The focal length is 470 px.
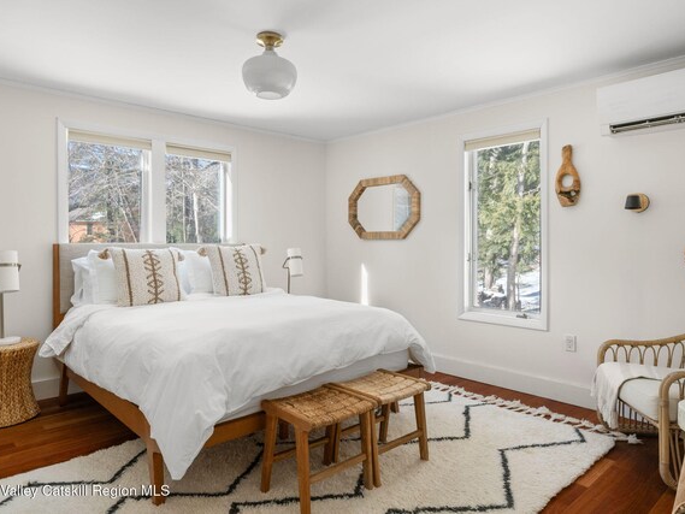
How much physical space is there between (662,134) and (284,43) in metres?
2.50

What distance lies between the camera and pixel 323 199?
549 centimetres

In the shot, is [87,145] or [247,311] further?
[87,145]

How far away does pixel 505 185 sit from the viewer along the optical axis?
13.3 feet

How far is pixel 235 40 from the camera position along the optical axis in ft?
8.92

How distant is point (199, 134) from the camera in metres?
4.38

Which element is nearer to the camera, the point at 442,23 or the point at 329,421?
the point at 329,421

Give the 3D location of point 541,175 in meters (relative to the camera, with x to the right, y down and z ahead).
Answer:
(1.56, -0.64, 3.70)

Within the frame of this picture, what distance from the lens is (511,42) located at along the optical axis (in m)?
2.80

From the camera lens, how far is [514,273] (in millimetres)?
4029

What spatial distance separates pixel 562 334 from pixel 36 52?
4105 mm

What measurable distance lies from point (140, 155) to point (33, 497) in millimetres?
2830

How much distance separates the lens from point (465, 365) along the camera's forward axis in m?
4.19

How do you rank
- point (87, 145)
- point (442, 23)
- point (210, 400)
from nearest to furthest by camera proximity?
point (210, 400)
point (442, 23)
point (87, 145)

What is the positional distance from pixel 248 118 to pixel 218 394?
3039 millimetres

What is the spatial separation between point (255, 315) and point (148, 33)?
1.72 meters

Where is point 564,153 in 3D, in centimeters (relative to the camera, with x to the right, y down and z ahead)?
(165, -77, 353)

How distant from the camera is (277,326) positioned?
8.19 ft

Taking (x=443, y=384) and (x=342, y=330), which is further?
(x=443, y=384)

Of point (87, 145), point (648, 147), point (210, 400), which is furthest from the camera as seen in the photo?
point (87, 145)

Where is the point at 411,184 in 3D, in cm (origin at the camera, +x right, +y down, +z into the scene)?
(67, -71, 458)

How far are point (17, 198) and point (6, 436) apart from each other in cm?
167

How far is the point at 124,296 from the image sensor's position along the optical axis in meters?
3.25
